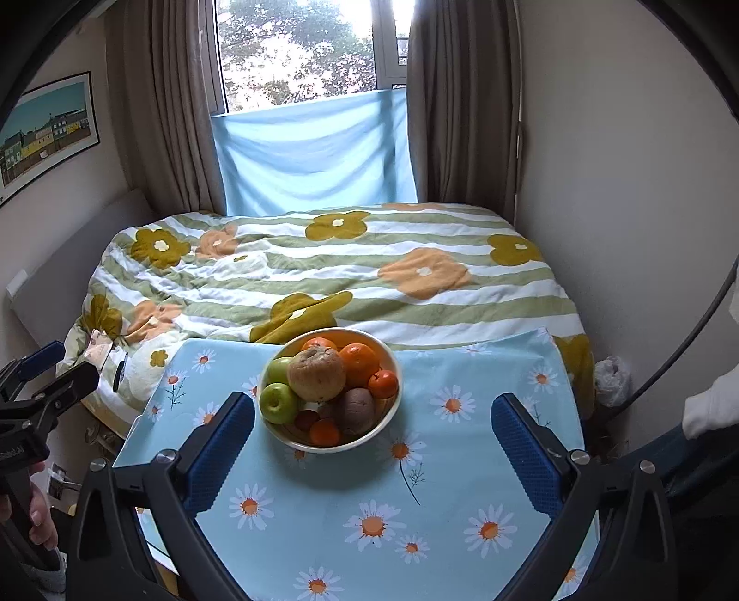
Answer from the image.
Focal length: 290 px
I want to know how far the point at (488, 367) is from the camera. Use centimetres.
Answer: 40.2 centimetres
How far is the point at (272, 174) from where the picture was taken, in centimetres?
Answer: 140.7 centimetres
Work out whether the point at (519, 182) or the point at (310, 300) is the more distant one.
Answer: the point at (519, 182)
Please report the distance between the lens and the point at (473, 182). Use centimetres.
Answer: 129.0 centimetres
